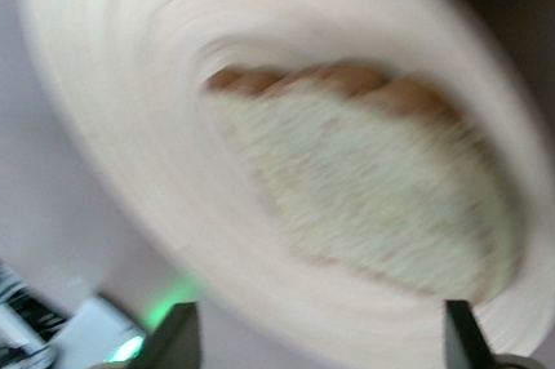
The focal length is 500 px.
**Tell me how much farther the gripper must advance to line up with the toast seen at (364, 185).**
5.2 cm from the fingertips.

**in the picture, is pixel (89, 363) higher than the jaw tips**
No.

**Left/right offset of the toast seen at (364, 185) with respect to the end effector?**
Around 1.6 cm right.

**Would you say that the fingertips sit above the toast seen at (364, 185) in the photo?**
No.

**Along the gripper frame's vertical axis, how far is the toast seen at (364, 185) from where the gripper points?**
It's 3.3 cm up in the gripper's frame.

